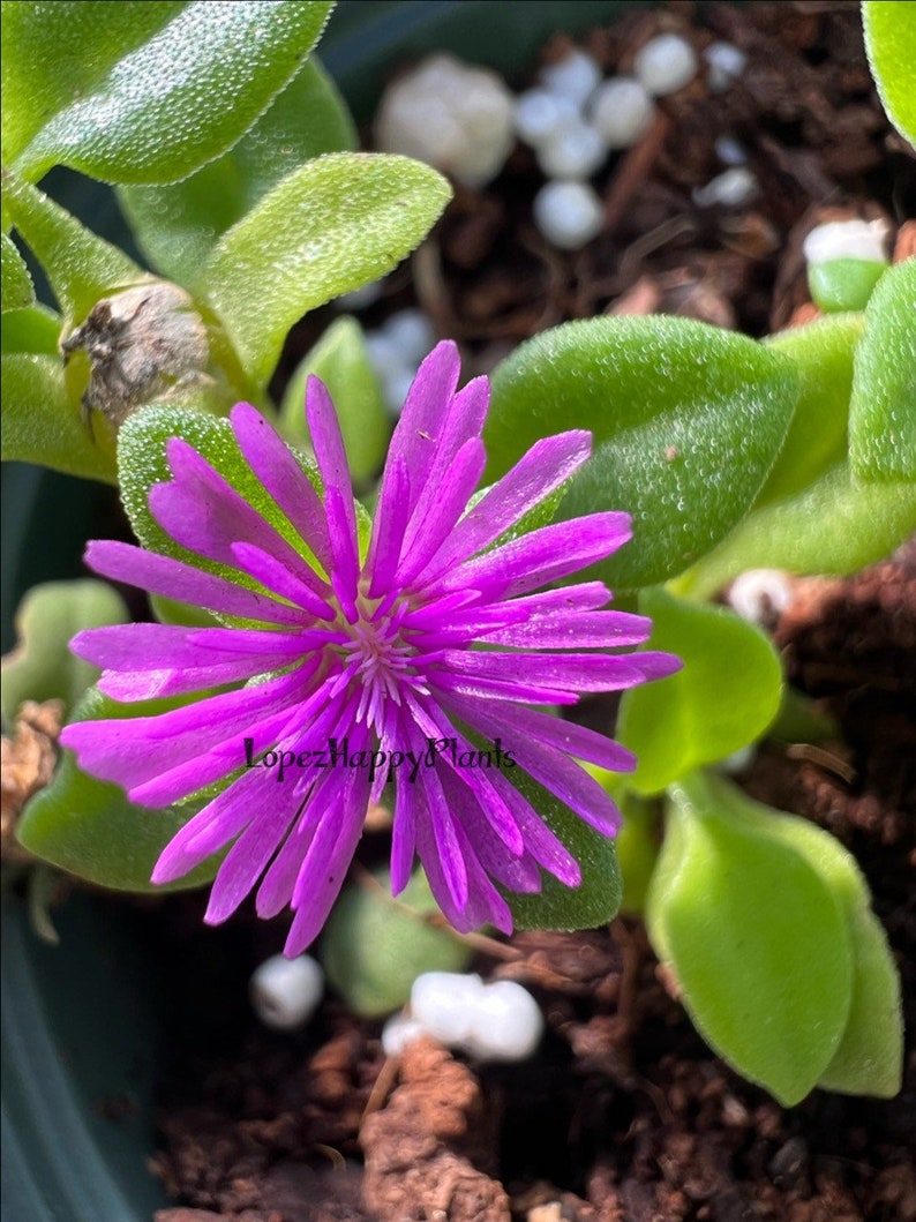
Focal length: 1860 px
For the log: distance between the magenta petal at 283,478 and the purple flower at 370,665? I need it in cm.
roughly 0.5 cm
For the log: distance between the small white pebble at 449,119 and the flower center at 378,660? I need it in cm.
roughly 3.5 cm
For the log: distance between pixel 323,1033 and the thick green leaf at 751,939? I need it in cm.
roughly 1.8 cm
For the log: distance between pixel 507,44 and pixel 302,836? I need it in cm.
roughly 4.2 cm
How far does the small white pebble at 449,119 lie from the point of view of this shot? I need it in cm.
roughly 7.6 cm
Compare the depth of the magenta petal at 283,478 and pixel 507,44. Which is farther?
pixel 507,44
